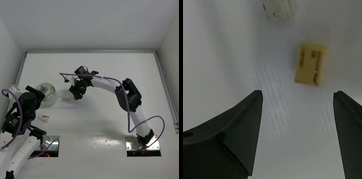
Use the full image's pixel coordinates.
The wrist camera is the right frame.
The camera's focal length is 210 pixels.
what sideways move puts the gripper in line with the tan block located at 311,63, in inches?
Right 0.4 inches.

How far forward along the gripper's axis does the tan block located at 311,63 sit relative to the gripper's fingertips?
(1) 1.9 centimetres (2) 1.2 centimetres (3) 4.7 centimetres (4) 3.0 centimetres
(4)

